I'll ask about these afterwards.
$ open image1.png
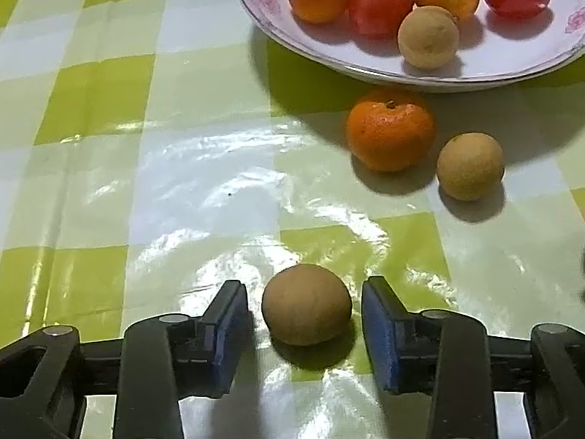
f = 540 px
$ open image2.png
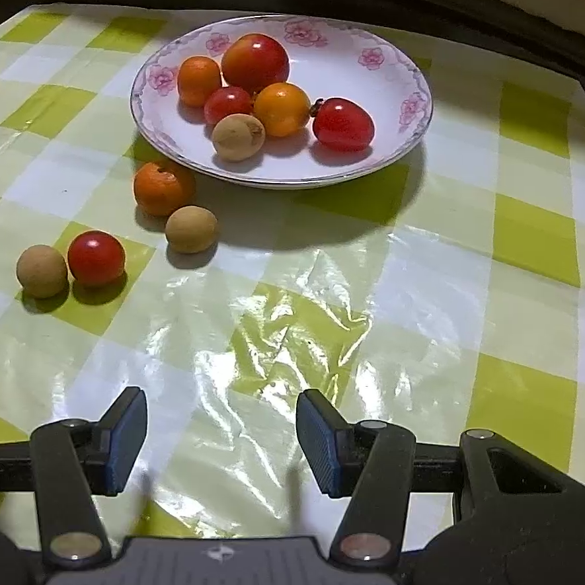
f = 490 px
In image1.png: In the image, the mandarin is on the right.
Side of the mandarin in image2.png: left.
